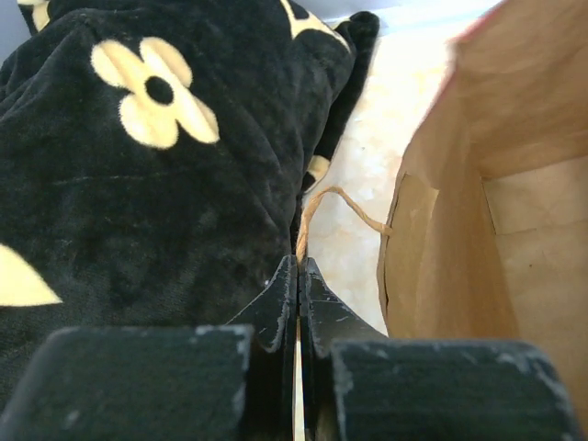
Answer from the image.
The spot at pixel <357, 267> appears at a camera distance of 43 cm.
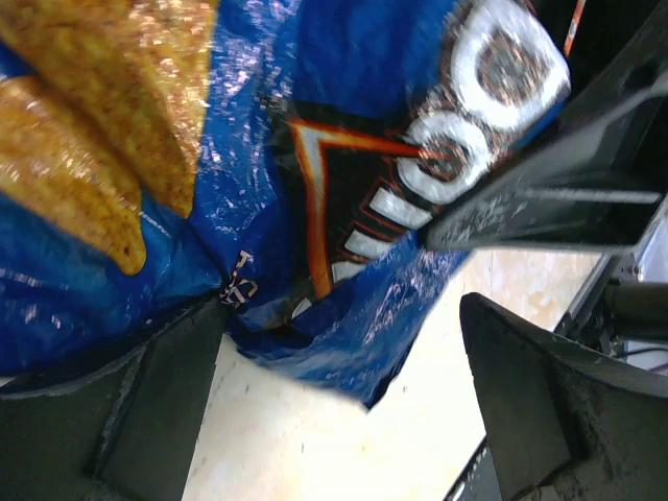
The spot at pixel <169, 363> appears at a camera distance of 10 cm.
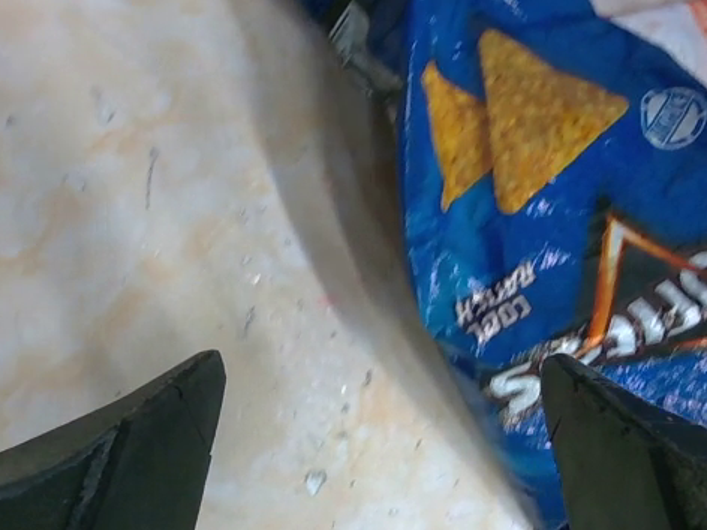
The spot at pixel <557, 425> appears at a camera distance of 13 cm.
